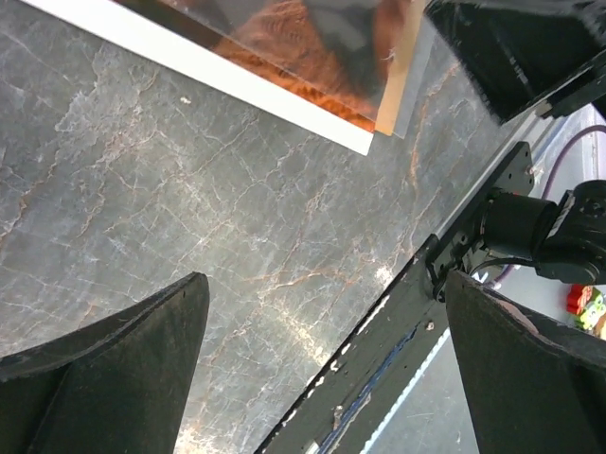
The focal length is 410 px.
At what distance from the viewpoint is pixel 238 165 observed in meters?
0.243

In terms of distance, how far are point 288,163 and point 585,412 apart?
8.66 inches

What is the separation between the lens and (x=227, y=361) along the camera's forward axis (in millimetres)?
271

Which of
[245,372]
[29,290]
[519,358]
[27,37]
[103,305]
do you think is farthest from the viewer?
[245,372]

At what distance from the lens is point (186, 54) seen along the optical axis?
20.7 centimetres

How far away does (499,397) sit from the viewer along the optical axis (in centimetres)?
9.8

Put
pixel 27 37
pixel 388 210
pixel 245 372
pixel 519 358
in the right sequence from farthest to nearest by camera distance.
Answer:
pixel 388 210 → pixel 245 372 → pixel 27 37 → pixel 519 358

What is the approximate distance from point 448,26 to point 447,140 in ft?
0.512

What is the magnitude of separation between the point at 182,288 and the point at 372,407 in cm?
31.7

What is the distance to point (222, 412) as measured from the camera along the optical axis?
0.279 meters

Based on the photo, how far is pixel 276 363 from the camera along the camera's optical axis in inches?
11.75

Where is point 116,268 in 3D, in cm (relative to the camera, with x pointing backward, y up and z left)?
(-21.5, -2.1, 9.4)

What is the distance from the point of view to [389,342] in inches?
14.88

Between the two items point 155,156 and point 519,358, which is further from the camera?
point 155,156

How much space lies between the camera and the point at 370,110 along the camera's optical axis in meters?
0.289

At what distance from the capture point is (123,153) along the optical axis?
204mm

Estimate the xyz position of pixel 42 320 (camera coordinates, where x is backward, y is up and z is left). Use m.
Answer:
(-0.199, -0.044, 0.122)

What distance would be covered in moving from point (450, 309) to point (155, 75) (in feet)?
0.567

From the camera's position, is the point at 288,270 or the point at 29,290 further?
the point at 288,270

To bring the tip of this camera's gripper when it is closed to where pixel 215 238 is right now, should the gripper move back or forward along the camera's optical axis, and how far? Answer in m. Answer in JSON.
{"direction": "forward", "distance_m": 0.096}

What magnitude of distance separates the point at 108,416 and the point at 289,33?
0.217 metres

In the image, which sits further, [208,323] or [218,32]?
[208,323]

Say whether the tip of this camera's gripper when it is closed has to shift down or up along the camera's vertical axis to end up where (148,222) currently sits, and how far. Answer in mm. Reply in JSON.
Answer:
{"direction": "up", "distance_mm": 21}

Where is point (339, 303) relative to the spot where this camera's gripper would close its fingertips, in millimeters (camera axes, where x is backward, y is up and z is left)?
(-176, -42, -21)

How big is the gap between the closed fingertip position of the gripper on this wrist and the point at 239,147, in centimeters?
12.1

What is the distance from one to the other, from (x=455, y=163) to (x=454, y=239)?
0.244 ft

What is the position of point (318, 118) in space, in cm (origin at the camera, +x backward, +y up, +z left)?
(-26.2, 6.9, -1.0)
